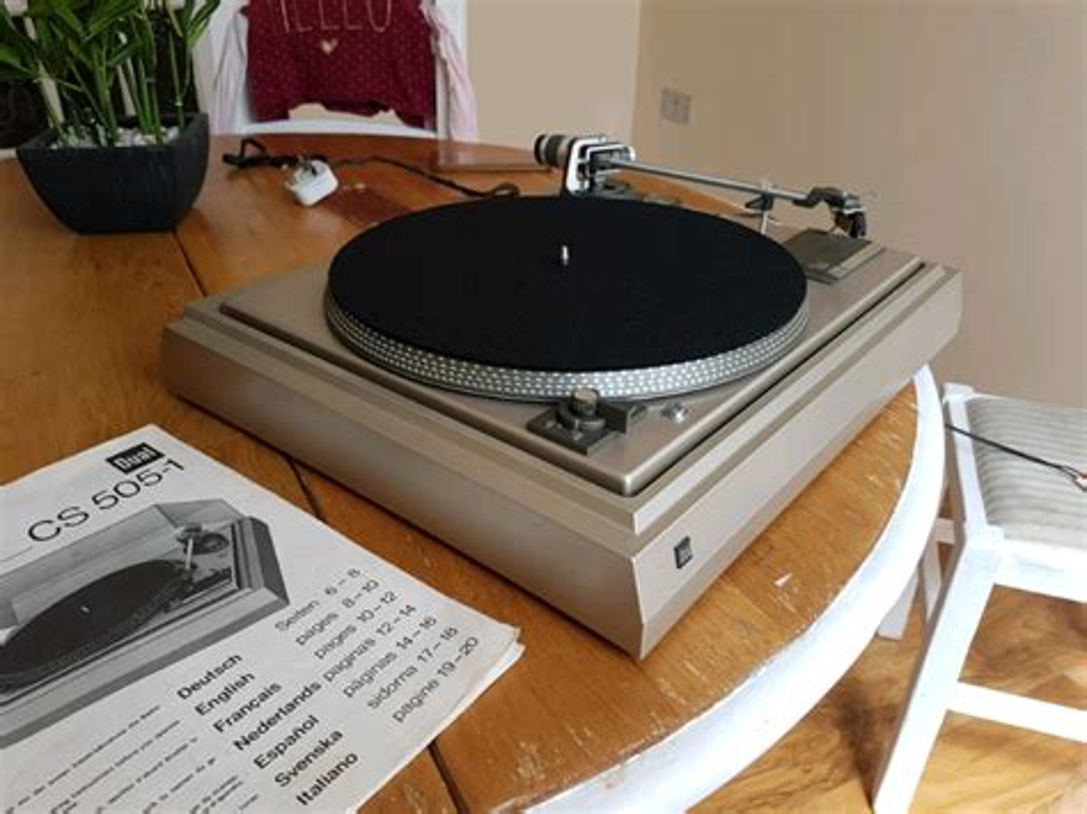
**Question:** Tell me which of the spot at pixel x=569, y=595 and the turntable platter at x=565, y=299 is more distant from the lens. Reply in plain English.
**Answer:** Given the spot at pixel x=569, y=595 and the turntable platter at x=565, y=299, the farther one from the lens is the turntable platter at x=565, y=299.

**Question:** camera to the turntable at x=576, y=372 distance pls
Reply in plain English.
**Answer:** Along the camera's viewing axis, the turntable at x=576, y=372 is 66.2 cm out.

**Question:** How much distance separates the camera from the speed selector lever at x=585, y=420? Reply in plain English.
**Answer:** In this image, the depth of the speed selector lever at x=585, y=420 is roughly 63.8 cm.

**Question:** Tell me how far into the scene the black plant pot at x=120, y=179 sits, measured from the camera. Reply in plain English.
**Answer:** From the look of it, the black plant pot at x=120, y=179 is 111.8 cm from the camera.

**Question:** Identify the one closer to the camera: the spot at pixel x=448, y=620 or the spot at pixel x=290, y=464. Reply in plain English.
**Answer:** In this photo, of the spot at pixel x=448, y=620 and the spot at pixel x=290, y=464, the one closer to the camera is the spot at pixel x=448, y=620.

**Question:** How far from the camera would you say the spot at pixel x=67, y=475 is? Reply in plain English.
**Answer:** The spot at pixel x=67, y=475 has a depth from the camera of 73.7 cm.

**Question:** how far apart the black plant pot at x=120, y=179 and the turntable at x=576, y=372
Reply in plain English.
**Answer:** The black plant pot at x=120, y=179 and the turntable at x=576, y=372 sit about 65.9 cm from each other.

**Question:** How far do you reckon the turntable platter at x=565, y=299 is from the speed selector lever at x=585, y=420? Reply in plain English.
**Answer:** In the real scene, the turntable platter at x=565, y=299 and the speed selector lever at x=585, y=420 are separated by 13.3 cm, point to point.

